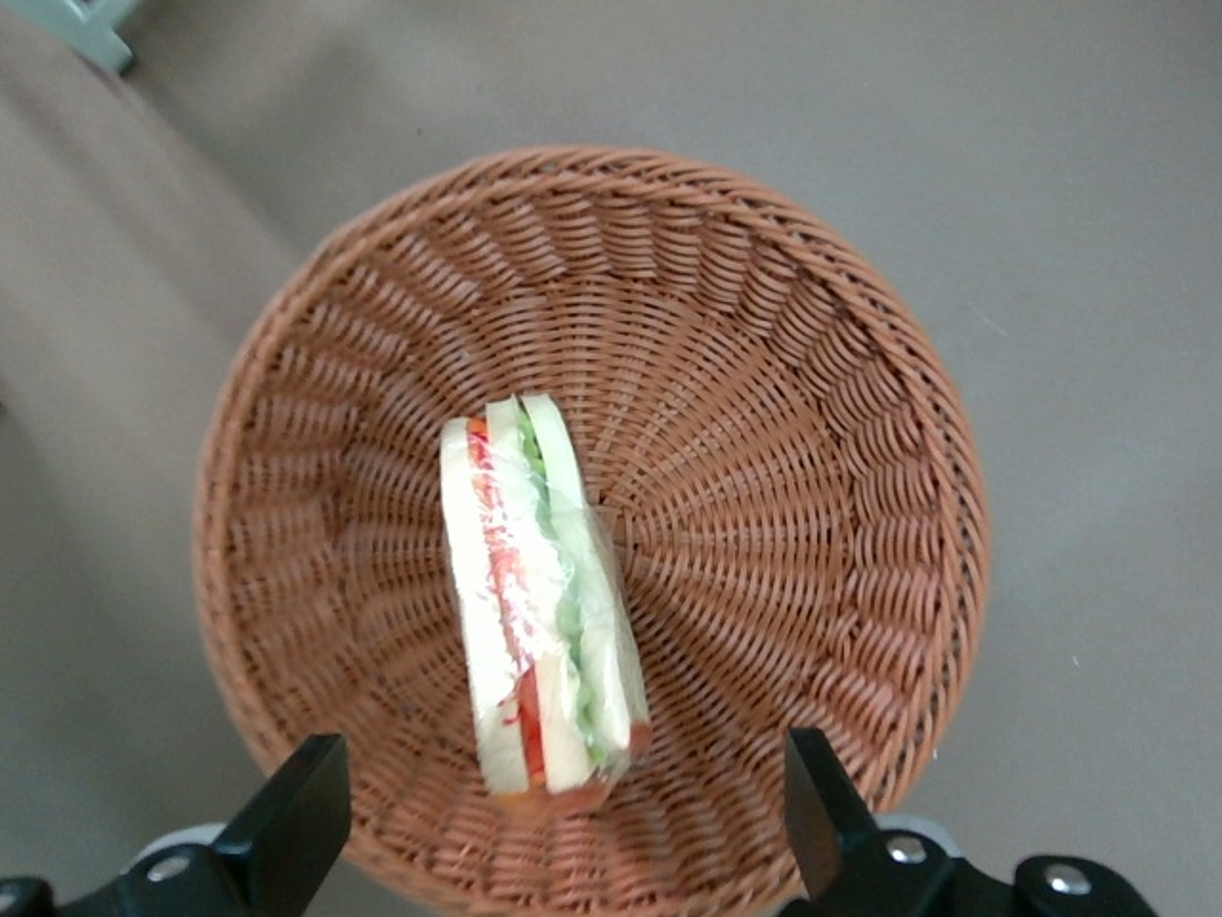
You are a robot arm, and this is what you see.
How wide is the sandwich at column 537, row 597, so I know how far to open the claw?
51 millimeters
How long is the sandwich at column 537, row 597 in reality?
148 millimeters
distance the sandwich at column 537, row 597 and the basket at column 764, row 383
136 millimeters
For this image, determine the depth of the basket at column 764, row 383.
306 millimeters
